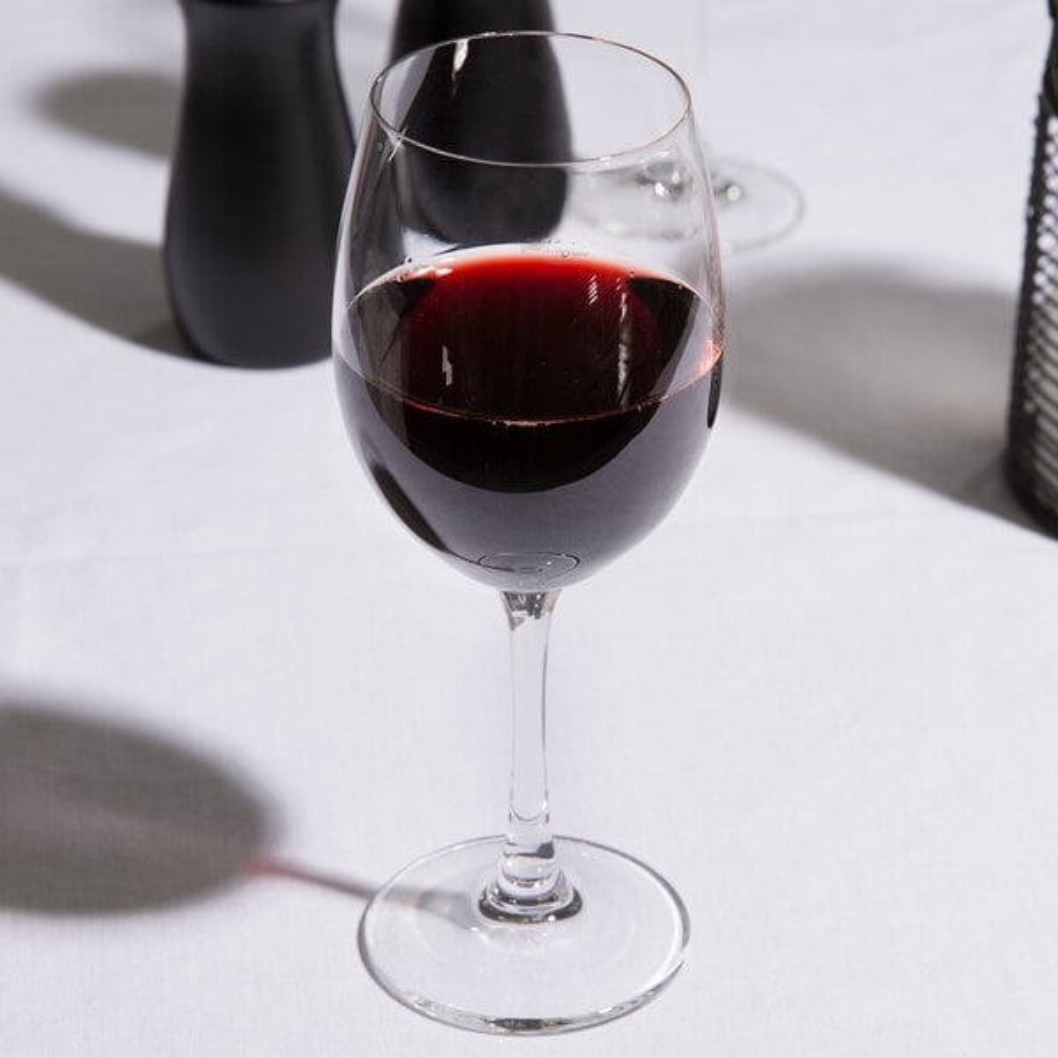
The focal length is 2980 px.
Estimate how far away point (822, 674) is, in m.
0.763
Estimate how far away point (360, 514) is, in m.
0.832
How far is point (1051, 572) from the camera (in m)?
0.805
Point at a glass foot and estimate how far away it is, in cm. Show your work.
Pixel: (522, 954)
Endpoints: (360, 944), (685, 940)
Apparent span = sqrt((685 - 360)**2 + (944 - 940)**2) = 325 px
True span ~ 7.5 cm
Depth = focal length * true span / apparent span = 2980 * 7.5 / 325 = 68.8 cm
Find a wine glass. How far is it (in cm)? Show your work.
Pixel: (524, 455)
Endpoints: (524, 1027), (531, 32)
Apparent span = sqrt((531 - 524)**2 + (1027 - 32)**2) = 995 px
True span ~ 21.3 cm
Depth = focal length * true span / apparent span = 2980 * 21.3 / 995 = 63.8 cm
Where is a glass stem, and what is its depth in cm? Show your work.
Pixel: (529, 803)
Endpoints: (529, 595), (529, 919)
Apparent span = 919 - 595 = 324 px
True span ~ 7.5 cm
Depth = focal length * true span / apparent span = 2980 * 7.5 / 324 = 69.0 cm
